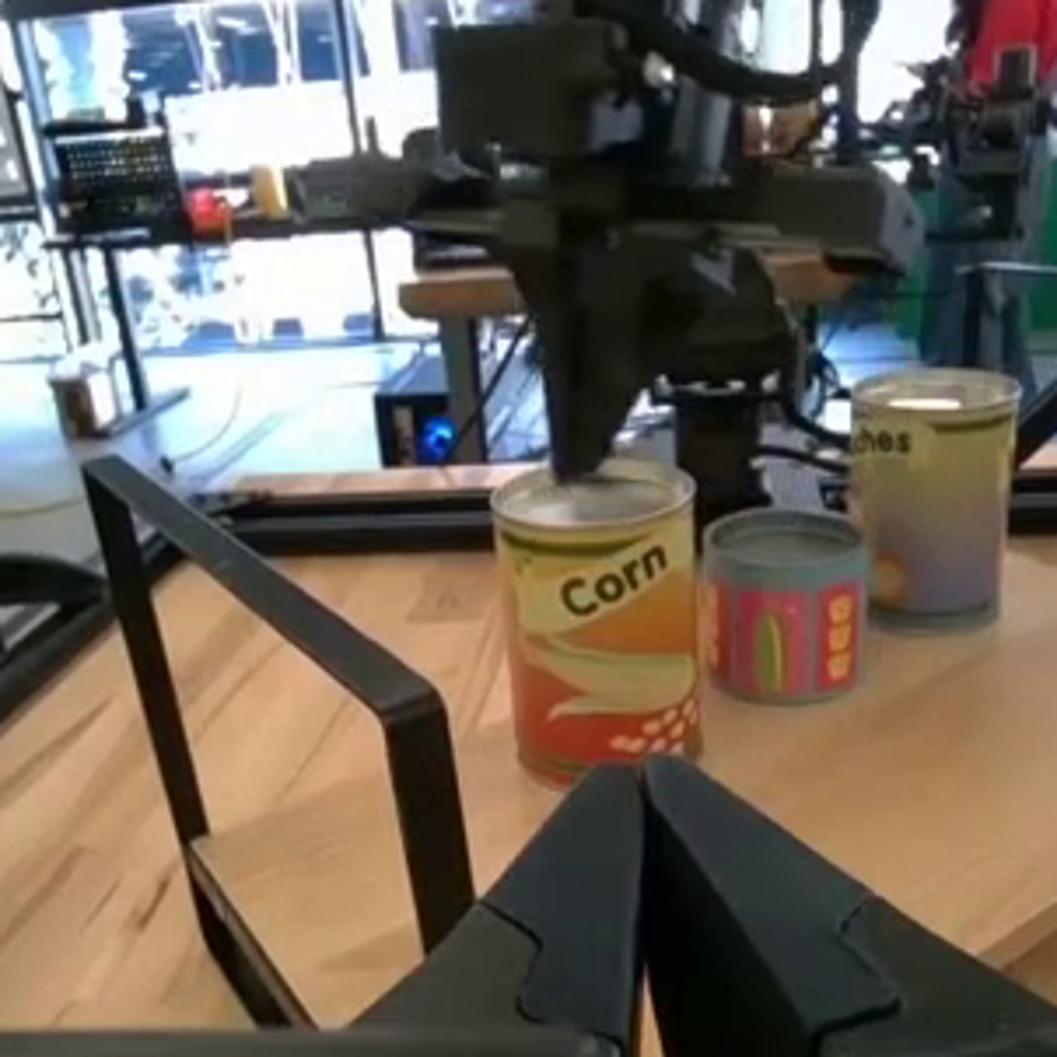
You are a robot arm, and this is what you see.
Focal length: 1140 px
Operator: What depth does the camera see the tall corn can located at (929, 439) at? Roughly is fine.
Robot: 0.44 m or so.
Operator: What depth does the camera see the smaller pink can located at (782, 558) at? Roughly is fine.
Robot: 0.43 m or so.
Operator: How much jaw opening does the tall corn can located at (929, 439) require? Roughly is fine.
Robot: Maybe 0.06 m.
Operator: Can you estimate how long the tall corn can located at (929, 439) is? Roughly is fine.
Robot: Maybe 0.10 m.
